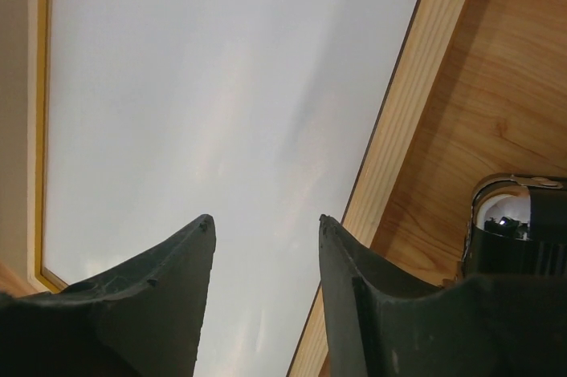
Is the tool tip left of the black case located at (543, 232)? yes
